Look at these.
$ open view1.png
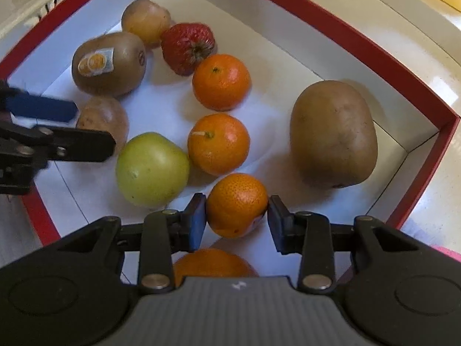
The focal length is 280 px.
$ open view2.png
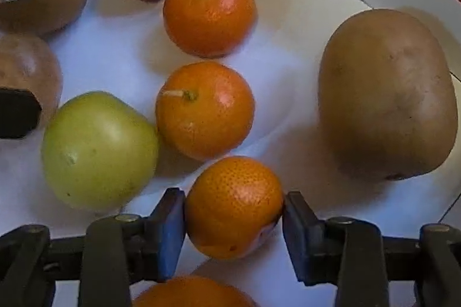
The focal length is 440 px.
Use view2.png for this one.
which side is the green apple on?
left

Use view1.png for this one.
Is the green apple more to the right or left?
left

